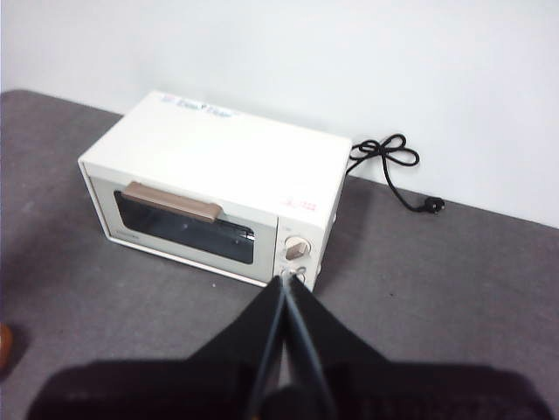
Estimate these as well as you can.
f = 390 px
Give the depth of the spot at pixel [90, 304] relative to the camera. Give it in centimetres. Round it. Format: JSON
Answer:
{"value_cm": 62}
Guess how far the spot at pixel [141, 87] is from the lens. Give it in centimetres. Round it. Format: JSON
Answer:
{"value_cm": 91}
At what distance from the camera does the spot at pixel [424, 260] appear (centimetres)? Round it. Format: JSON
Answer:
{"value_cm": 75}
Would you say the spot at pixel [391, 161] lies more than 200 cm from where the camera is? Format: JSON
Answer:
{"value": false}
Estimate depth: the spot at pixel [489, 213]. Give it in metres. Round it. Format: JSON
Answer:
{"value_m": 0.86}
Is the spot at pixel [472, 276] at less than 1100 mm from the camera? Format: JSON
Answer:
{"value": true}
